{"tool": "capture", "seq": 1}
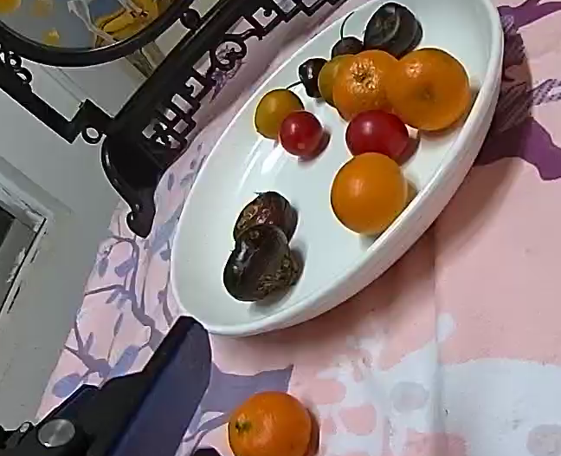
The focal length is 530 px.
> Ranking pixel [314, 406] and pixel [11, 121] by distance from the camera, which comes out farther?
pixel [11, 121]
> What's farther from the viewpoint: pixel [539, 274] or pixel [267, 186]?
pixel [267, 186]
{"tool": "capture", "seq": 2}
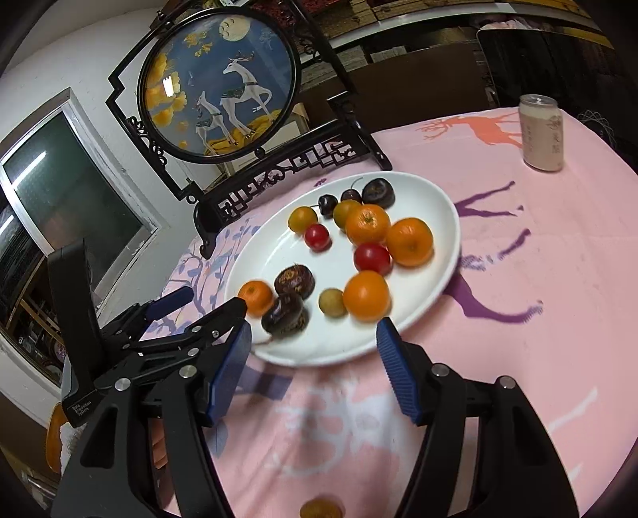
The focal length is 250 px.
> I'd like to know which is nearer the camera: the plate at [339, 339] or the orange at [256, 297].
the plate
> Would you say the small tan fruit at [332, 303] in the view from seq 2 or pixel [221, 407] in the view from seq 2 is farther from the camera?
the small tan fruit at [332, 303] in the view from seq 2
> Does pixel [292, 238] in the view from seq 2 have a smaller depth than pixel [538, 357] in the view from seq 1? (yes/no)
no
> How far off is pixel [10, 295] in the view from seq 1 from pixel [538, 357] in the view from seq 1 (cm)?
approx. 140.6 cm
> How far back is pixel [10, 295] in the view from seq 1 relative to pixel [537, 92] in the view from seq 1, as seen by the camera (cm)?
approx. 107.0 cm
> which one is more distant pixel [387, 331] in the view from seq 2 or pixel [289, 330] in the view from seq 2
pixel [289, 330] in the view from seq 2
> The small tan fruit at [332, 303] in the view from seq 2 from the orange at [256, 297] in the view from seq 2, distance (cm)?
approx. 8.3 cm
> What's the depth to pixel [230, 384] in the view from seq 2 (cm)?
approx. 8.5 cm
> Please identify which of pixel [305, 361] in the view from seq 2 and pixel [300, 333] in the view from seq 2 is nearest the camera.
pixel [305, 361] in the view from seq 2
